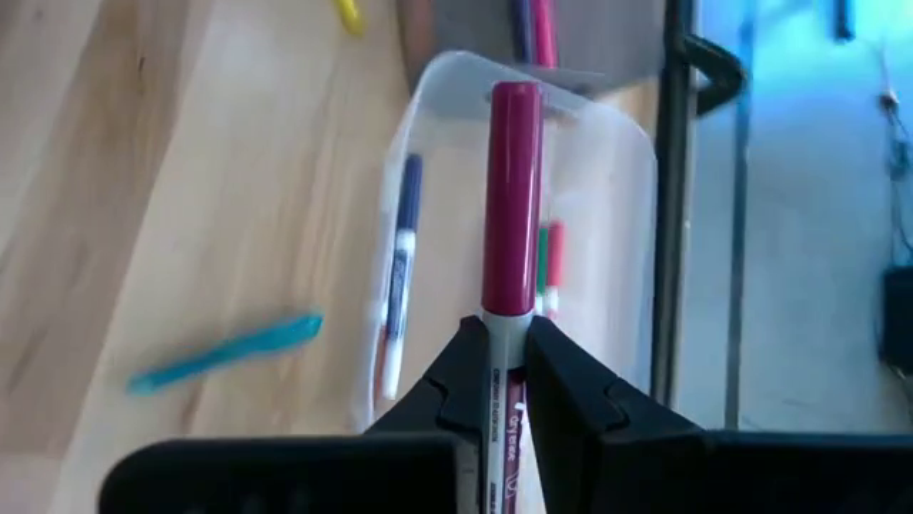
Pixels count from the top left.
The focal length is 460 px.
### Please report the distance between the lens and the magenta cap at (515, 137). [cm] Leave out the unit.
9.1

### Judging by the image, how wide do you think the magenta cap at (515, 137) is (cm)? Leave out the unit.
1.0

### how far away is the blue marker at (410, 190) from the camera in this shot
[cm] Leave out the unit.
26.8

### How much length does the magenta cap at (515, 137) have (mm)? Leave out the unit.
46

